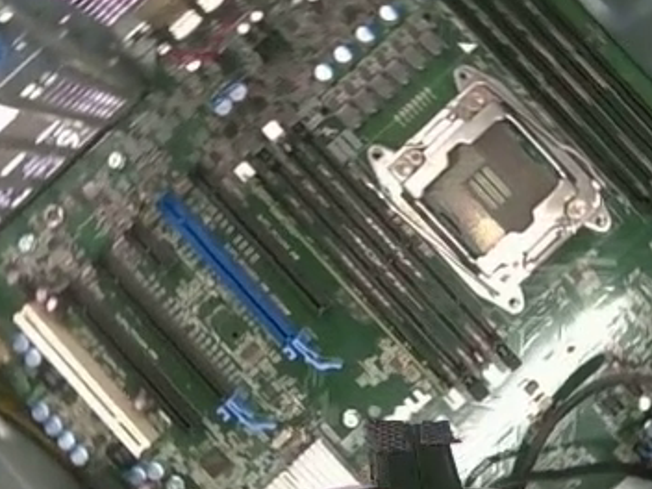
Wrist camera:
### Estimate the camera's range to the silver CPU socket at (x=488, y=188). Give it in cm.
Looks like 33.7 cm.

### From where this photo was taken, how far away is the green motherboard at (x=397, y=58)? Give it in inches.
Estimated at 13.2 in.

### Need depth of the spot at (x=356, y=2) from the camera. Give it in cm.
33.8 cm.

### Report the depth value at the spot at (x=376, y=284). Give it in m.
It's 0.339 m away.

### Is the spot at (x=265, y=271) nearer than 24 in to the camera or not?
yep

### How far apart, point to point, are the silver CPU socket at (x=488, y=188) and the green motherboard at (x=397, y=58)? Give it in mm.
Approximately 74 mm.

